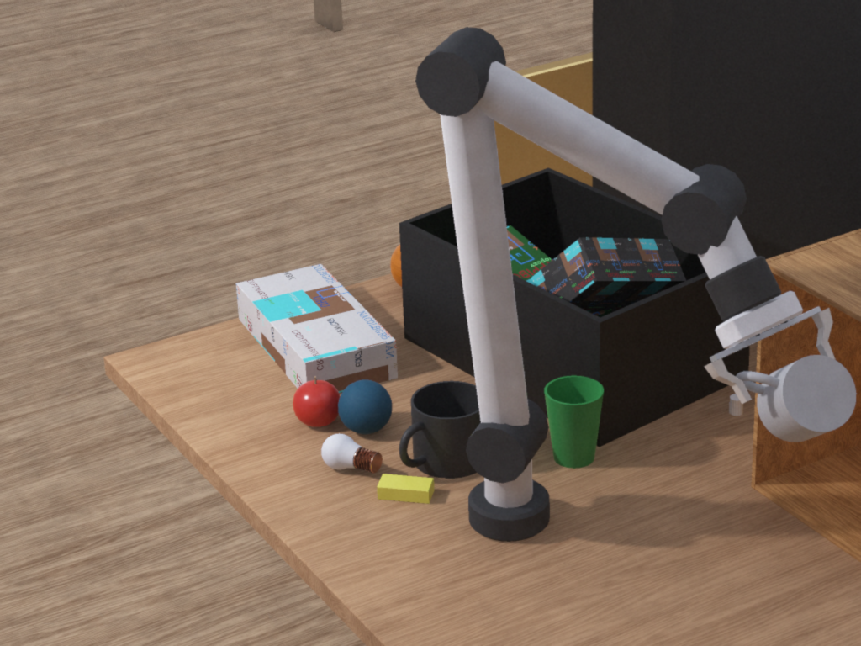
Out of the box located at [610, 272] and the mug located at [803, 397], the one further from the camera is the box.
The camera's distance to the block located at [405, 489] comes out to 8 feet.
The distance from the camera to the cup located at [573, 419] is 8 feet.
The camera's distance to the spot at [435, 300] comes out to 9 feet.
